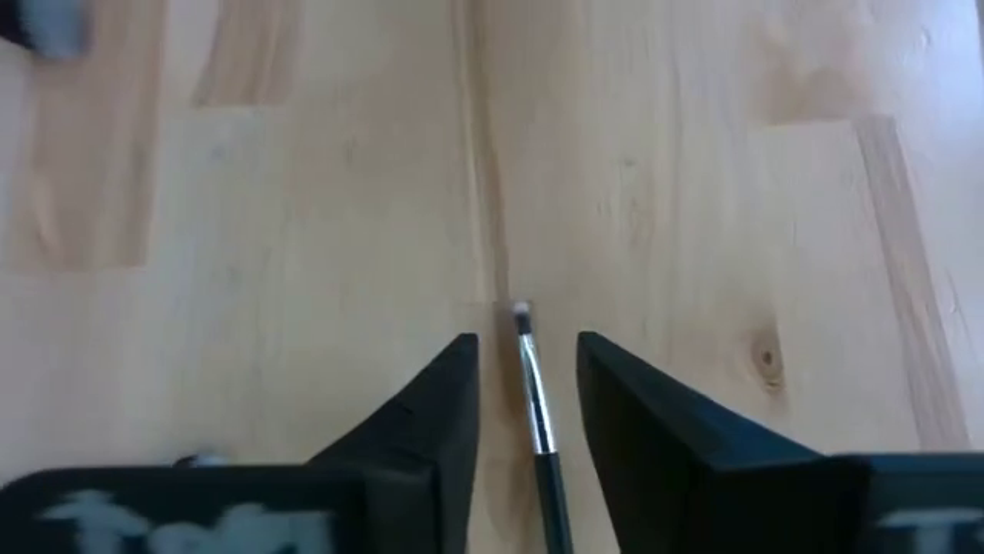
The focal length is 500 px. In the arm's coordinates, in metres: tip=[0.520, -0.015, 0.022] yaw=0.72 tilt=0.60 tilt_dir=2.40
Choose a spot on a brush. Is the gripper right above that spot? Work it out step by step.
Brush: pixel (545, 447)
Where the gripper would land: (535, 363)
Offset right in the image ≈ 0.003 m
Offset up in the image ≈ -0.021 m
Image right, in the arm's axes = (cos(yaw), sin(yaw)) = (cos(0.72), sin(0.72)) = (0.752, 0.659)
Image up, in the arm's axes = (-sin(yaw), cos(yaw)) = (-0.659, 0.752)
Move = offset right × image right + offset up × image up = 0.003 × (0.752, 0.659) + (-0.021) × (-0.659, 0.752) = (0.016, -0.014) m
New position = tip + move = (0.520, -0.015) + (0.016, -0.014) = (0.536, -0.029) m
Distance to move = √(0.016² + (-0.014)²) = 0.021 m
Lined up (within 0.02 m)? 0.021 ≥ 0.02, so no
